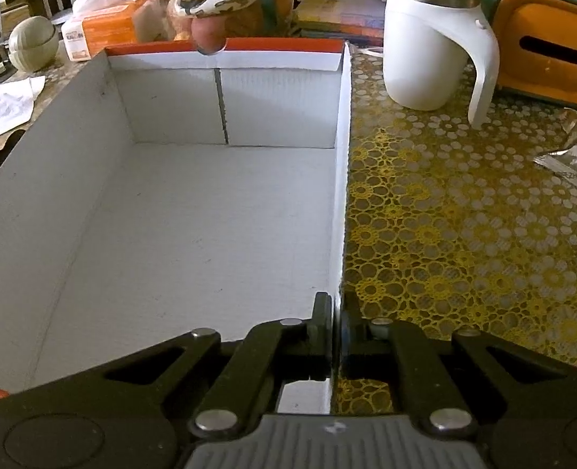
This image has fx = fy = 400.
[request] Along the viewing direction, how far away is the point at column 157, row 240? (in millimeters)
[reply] 281 millimeters.
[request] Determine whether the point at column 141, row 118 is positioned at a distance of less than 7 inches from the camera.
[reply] Nope.
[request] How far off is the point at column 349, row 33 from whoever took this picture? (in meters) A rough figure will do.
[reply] 0.46 meters.
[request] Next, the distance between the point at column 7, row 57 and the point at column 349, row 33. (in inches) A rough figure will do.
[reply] 23 inches.
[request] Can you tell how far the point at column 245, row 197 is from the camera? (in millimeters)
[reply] 312 millimeters.
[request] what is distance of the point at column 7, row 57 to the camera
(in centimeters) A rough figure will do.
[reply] 53 centimeters.
